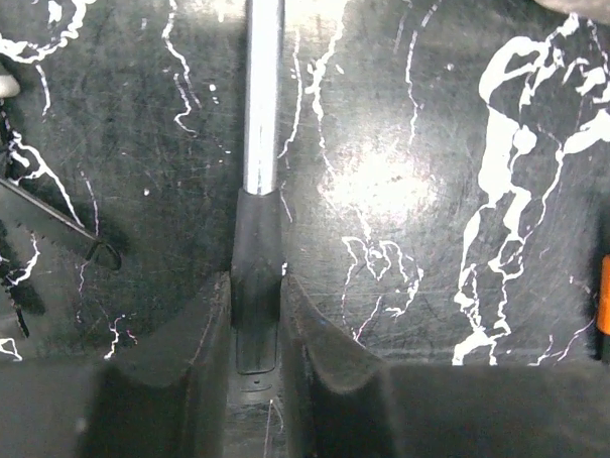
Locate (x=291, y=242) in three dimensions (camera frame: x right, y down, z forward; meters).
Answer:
(-0.005, 0.005, 0.146)

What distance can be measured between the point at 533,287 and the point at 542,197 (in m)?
0.035

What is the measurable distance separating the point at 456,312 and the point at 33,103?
6.20 inches

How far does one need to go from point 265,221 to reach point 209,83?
1.72 inches

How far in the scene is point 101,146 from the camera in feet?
0.408

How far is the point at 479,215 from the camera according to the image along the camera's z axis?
0.505 feet

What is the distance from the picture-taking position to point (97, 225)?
13.3 cm

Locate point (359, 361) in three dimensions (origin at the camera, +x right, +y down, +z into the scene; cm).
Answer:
(0.9, 2.3, 7.8)

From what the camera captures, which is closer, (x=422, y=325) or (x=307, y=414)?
(x=307, y=414)

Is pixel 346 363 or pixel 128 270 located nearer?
pixel 346 363

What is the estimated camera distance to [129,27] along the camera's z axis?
0.114 m

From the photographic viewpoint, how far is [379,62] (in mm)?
129

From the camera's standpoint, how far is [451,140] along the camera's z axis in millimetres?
142

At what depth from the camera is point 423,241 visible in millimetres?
154

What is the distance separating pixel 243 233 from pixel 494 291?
0.096 meters

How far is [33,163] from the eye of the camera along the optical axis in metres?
0.123

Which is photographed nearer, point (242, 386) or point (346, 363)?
point (346, 363)

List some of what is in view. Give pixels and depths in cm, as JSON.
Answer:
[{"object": "metal shaft", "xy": [263, 97], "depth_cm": 12.2}]
